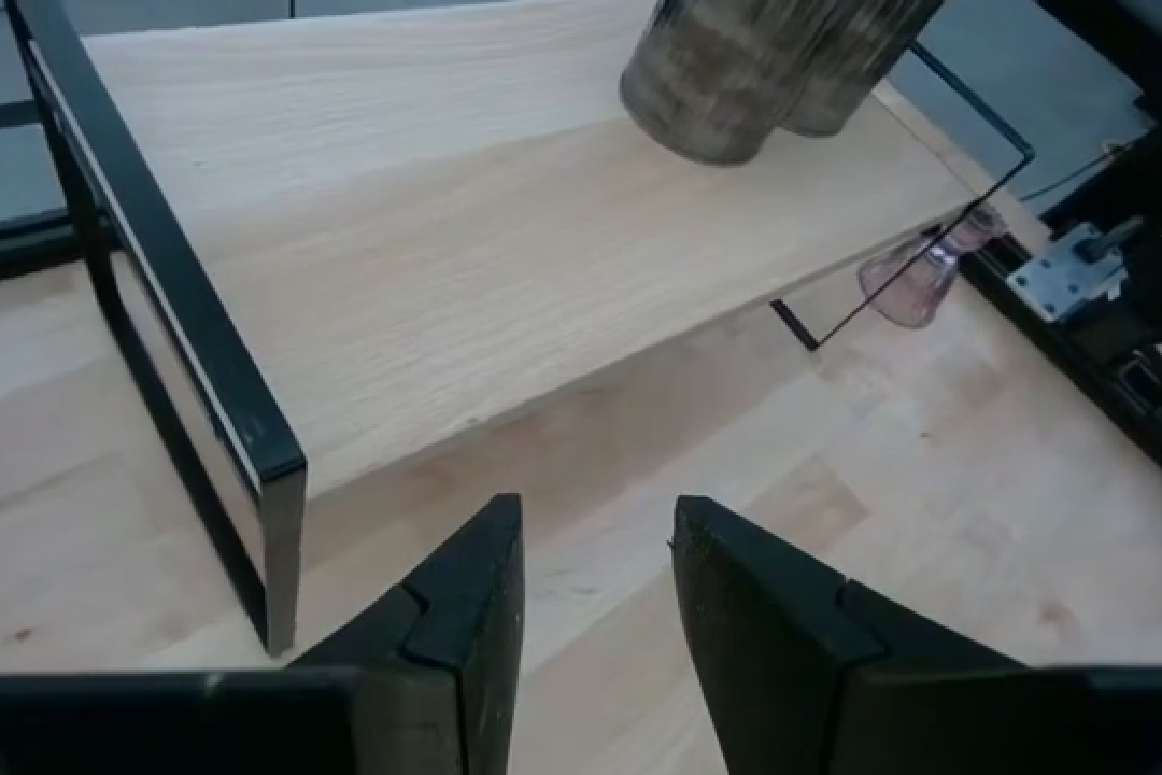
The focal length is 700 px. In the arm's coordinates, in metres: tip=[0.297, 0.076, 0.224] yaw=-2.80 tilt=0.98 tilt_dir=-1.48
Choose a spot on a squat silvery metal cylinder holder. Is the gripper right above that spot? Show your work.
Squat silvery metal cylinder holder: pixel (874, 44)
Where the gripper would land: (363, 727)
Error right in the picture ≈ 0.153 m
Error up in the picture ≈ 0.245 m
Picture right, in the arm's axes = (cos(yaw), sin(yaw)) = (cos(-2.80), sin(-2.80)) = (-0.942, -0.335)
Picture up, in the arm's axes = (-sin(yaw), cos(yaw)) = (0.335, -0.942)
Move = error right × picture right + error up × picture up = 0.153 × (-0.942, -0.335) + 0.245 × (0.335, -0.942) = (-0.062, -0.282) m
Goal = tip + move = (0.297, 0.076) + (-0.062, -0.282) = (0.235, -0.206) m
Length of the move = √((-0.062)² + (-0.282)²) = 0.289 m
Lined up (within 0.02 m)? 0.289 ≥ 0.02, so no
